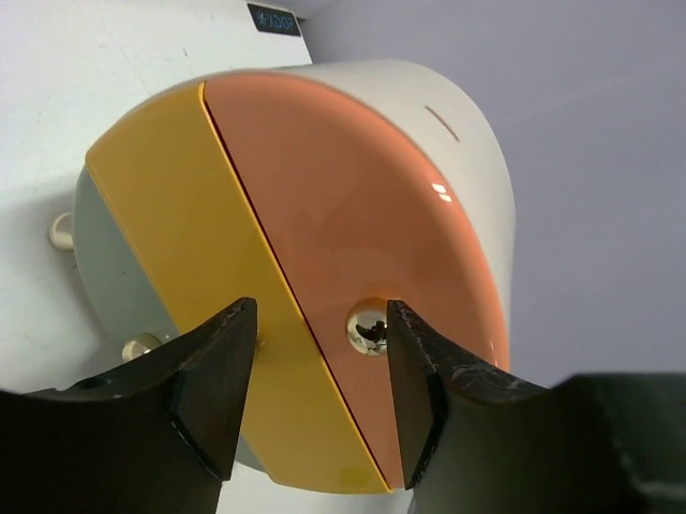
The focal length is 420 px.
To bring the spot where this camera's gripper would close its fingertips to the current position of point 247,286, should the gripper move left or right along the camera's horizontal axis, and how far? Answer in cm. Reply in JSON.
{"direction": "left", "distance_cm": 3.4}

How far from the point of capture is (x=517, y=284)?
2.210 feet

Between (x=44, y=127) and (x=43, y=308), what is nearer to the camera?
(x=43, y=308)

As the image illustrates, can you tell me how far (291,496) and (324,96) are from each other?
1.258 ft

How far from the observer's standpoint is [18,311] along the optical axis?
24.5cm

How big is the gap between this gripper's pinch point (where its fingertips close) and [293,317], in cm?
4.0

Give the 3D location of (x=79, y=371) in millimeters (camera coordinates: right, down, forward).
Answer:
(-163, 71, 267)

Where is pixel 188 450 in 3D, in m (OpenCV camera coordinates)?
(-0.029, 0.037, 0.081)

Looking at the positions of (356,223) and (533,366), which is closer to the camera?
(356,223)

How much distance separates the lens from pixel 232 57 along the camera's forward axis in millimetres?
459

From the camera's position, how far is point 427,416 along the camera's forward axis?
0.080 m

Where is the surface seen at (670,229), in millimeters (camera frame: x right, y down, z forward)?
(448, -42, 556)

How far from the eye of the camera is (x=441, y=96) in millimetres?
226

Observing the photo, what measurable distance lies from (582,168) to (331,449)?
0.541m

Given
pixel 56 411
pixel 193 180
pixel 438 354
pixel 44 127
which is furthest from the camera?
pixel 44 127

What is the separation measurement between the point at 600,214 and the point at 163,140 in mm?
608

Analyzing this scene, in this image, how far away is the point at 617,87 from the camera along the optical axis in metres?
0.523

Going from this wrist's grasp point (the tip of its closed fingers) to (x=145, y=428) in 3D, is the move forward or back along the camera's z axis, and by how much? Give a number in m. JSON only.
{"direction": "back", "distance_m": 0.087}

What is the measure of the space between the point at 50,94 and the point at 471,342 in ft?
1.024

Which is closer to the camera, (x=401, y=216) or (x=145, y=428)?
(x=145, y=428)

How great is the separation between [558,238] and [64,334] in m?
0.622

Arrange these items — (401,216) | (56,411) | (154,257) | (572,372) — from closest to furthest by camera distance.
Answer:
(56,411), (401,216), (154,257), (572,372)

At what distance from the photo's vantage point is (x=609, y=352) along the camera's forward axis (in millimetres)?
653

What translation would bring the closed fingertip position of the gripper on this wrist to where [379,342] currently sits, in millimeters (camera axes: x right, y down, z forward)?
(23, 16, 19)

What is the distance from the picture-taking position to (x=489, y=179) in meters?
0.216

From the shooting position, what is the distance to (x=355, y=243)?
6.42 inches

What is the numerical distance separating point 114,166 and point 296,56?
45.9 cm
